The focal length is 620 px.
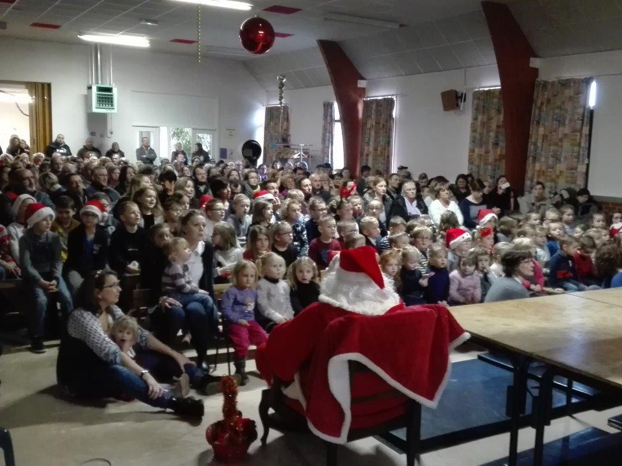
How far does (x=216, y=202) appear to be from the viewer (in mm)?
5578

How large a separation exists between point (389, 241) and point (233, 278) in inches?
67.2

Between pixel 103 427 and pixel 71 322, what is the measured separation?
604 mm

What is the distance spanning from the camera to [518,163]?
10.0 meters

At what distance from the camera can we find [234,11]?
32.4 ft

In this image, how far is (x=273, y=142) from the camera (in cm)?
1642

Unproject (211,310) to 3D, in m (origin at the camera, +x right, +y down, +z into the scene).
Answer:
(-0.67, 0.52, 4.17)

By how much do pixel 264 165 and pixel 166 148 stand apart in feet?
9.22

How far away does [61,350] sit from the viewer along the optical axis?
353cm

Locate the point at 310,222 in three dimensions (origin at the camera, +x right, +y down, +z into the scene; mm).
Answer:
(-6, -93, 5778)

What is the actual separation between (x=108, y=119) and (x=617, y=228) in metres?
11.7

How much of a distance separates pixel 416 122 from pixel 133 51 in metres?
7.24

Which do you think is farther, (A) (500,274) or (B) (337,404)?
(A) (500,274)

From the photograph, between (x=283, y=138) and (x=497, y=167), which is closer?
(x=497, y=167)

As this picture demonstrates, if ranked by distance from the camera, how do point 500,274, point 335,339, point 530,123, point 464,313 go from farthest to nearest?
point 530,123 > point 500,274 > point 464,313 > point 335,339

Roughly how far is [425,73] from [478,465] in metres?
10.0

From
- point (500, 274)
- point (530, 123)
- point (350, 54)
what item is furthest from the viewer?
point (350, 54)

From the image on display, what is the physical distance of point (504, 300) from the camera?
4044mm

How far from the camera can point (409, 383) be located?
239 cm

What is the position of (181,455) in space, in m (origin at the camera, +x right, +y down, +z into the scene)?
(-0.62, 1.06, 2.95)

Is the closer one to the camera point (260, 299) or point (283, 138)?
point (260, 299)

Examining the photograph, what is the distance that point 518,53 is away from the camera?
961 cm

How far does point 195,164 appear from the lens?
987 centimetres
